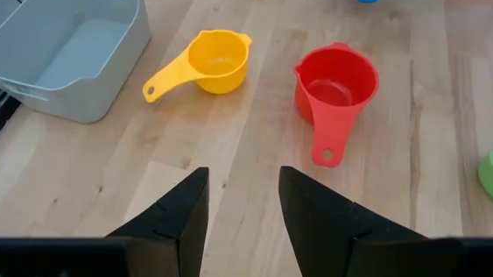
quick check: the yellow measuring cup seen at 211,62 left or right of the tool tip
Tell me briefly.
Left, judging by the image.
Along the gripper's pointing direction, would the yellow measuring cup seen at 211,62 lie beyond a 0.5 m advance? Write 1 for yes and 0 for no.
0
Which way is the red cup seen at 335,71 from the fingertips, left or right, and how far? Tell me briefly.
Something like 0.13 m right.
